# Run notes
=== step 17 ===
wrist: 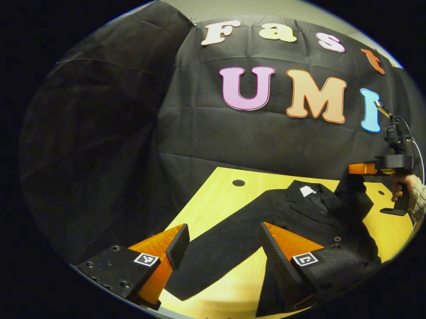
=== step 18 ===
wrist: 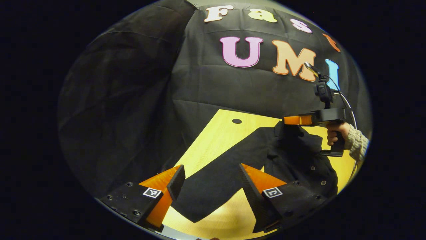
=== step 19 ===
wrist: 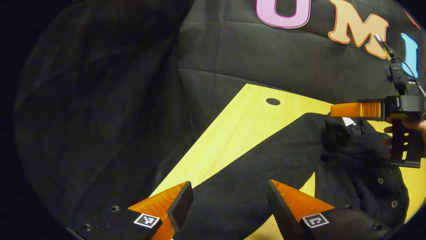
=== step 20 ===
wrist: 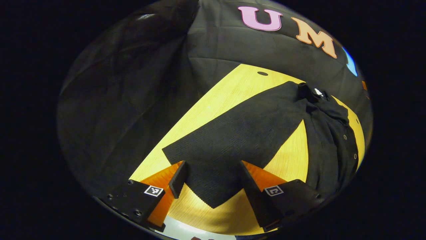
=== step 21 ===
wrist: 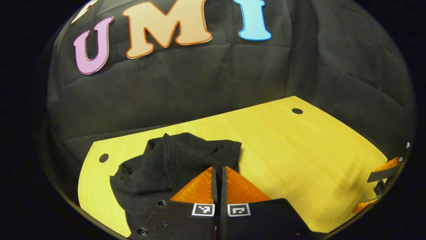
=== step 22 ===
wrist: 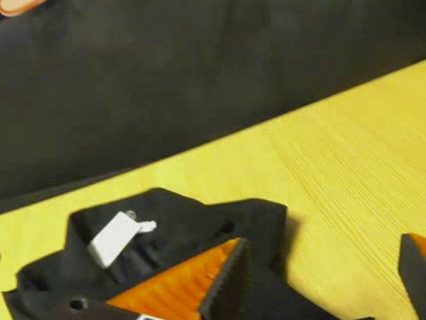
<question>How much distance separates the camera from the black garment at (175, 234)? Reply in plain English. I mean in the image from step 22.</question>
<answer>The picture puts the black garment at (175, 234) at a depth of 13.4 inches.</answer>
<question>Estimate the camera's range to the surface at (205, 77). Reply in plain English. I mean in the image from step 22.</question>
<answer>The camera sees the surface at (205, 77) at a depth of 19.3 inches.</answer>
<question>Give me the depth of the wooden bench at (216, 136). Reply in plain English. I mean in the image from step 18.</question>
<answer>From the lens, the wooden bench at (216, 136) is about 15.9 inches away.</answer>
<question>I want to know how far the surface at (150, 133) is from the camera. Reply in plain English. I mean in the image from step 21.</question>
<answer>The estimated depth of the surface at (150, 133) from the camera is 17.8 inches.</answer>
